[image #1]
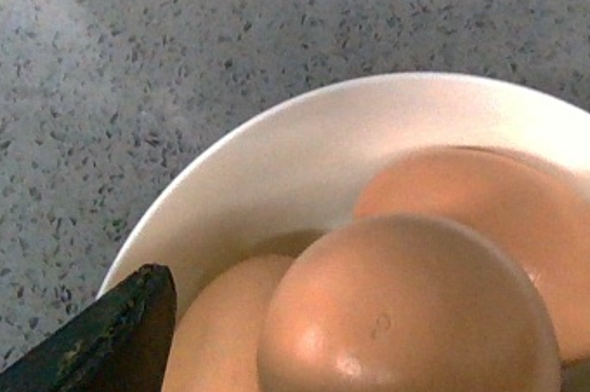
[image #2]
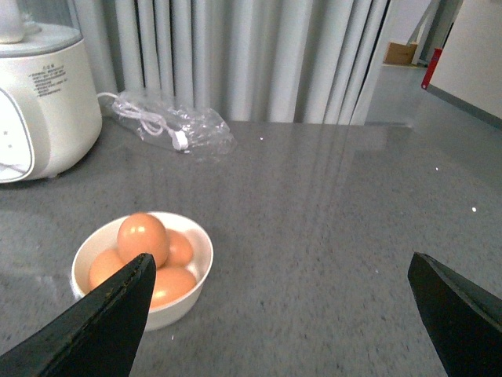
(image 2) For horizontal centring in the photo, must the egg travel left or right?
Right.

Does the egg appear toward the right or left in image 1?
Right.

